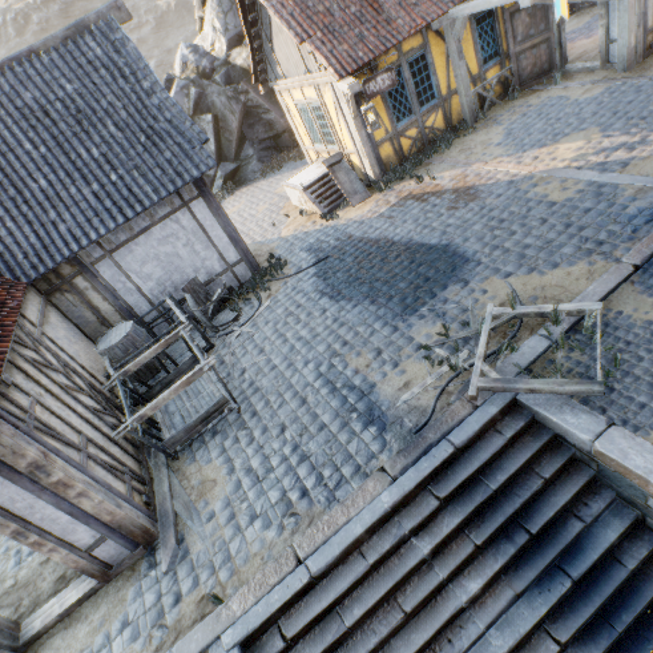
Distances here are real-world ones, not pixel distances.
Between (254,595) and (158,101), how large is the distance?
903 centimetres

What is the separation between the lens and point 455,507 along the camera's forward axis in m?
5.01

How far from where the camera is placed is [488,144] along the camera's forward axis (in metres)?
11.1

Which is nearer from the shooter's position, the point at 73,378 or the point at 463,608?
the point at 463,608

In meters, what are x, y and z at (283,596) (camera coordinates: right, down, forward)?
(-0.47, 3.05, 4.74)

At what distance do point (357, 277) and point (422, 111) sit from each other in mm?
6043

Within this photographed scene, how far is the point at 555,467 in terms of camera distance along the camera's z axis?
503cm

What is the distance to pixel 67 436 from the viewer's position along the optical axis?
577 centimetres

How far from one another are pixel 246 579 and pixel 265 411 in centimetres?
264

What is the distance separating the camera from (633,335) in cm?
530

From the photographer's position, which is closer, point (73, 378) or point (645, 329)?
point (645, 329)

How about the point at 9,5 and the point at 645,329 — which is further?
the point at 9,5

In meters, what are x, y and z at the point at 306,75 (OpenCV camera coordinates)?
(-0.51, -6.73, 11.60)

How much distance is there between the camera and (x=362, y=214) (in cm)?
1126

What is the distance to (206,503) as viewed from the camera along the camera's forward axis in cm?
628

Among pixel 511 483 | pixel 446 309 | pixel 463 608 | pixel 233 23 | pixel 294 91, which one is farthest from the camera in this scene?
pixel 233 23

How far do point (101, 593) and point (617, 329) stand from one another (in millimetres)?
7848

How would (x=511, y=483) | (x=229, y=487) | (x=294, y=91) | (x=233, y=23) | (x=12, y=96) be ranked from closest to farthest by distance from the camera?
(x=511, y=483)
(x=229, y=487)
(x=12, y=96)
(x=294, y=91)
(x=233, y=23)

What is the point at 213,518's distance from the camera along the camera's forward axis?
6027 mm

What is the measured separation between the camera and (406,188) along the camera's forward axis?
11313 mm

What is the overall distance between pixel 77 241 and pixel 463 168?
29.1 feet

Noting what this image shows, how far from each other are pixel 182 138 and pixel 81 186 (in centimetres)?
217

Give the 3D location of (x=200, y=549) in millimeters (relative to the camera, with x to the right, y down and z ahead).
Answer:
(-1694, 3021, 5726)
